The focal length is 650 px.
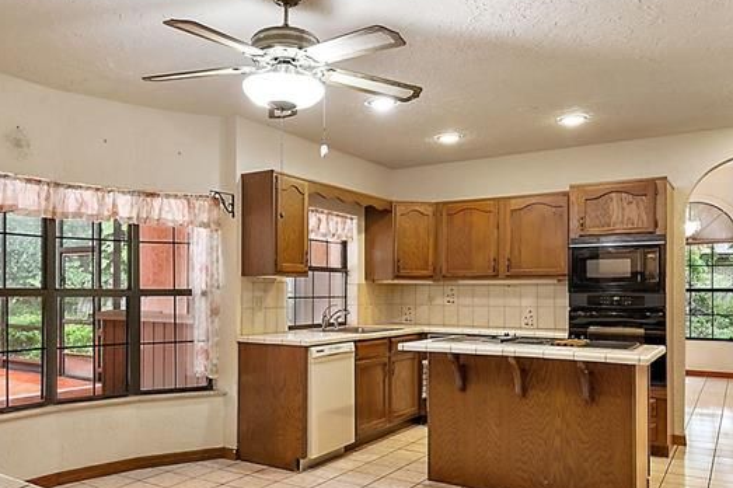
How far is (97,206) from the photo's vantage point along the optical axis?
13.5 feet

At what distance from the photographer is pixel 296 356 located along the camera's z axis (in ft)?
14.6

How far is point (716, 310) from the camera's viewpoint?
9.79m

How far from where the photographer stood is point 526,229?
6051 mm

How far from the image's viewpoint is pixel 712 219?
986cm

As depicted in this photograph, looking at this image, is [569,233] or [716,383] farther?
[716,383]

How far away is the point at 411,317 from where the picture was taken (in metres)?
6.78

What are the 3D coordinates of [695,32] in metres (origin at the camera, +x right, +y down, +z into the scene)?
(1.59, -1.02, 3.56)

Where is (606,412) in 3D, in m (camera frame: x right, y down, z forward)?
(1.30, 0.95, 3.73)

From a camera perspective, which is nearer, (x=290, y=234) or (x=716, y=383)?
(x=290, y=234)

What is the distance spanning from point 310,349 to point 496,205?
2.56 metres

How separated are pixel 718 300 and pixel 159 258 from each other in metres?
8.25

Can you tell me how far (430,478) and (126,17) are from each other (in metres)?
3.21

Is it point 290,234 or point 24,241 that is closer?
point 24,241

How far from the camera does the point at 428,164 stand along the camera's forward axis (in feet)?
22.1

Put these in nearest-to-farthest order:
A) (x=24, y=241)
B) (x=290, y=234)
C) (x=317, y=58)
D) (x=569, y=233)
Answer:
(x=317, y=58) → (x=24, y=241) → (x=290, y=234) → (x=569, y=233)

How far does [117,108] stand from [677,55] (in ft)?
11.0

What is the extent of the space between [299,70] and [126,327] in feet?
8.26

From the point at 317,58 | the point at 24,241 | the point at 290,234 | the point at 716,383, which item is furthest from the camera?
the point at 716,383

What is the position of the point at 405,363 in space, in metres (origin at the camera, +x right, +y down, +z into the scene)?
(0.33, 1.09, 5.91)

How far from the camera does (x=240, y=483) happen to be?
13.3 feet

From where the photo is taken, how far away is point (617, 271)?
5423mm

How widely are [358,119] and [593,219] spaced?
2.11m
